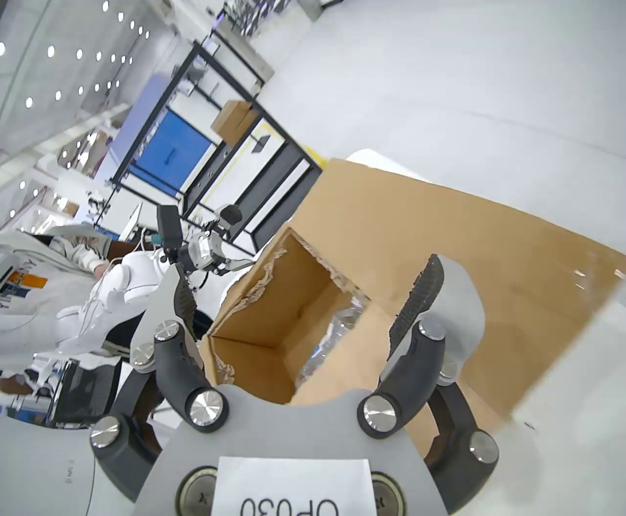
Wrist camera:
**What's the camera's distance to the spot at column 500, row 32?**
~1129 mm

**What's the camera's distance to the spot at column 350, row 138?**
~1784 mm

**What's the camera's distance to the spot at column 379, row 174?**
~259 mm

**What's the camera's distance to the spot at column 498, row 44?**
~1114 mm

